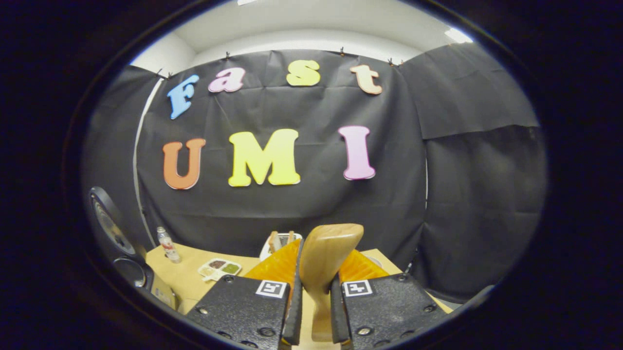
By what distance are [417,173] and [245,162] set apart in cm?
92.6

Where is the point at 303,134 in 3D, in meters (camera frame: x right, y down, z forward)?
(-0.049, -0.243, 0.748)

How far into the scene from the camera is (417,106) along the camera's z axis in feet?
2.519

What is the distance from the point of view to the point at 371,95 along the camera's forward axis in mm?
791

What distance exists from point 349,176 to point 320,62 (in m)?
0.869

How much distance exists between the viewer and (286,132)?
0.740 m

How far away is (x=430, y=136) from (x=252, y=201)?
106.0cm

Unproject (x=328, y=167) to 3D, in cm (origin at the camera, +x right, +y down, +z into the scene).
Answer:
(6.8, -5.3, 73.8)

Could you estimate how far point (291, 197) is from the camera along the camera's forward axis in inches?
28.17

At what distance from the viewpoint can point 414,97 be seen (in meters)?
0.766

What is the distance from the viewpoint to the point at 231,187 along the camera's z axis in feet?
2.221

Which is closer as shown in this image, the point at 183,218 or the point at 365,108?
the point at 183,218

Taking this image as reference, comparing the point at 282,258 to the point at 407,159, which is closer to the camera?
the point at 282,258

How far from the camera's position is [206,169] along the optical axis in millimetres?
653

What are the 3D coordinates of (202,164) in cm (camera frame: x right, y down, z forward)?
(-56.2, -7.9, 64.9)

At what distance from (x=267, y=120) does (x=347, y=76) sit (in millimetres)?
601

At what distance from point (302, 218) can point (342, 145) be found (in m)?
0.449

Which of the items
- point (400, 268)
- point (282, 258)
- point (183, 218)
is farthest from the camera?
point (400, 268)

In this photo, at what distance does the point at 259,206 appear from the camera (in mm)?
693

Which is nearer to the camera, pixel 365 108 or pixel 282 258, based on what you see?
pixel 282 258

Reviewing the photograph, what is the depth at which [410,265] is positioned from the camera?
771mm

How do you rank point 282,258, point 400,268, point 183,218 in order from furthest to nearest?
point 400,268 → point 183,218 → point 282,258

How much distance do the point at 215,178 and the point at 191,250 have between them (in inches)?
18.07
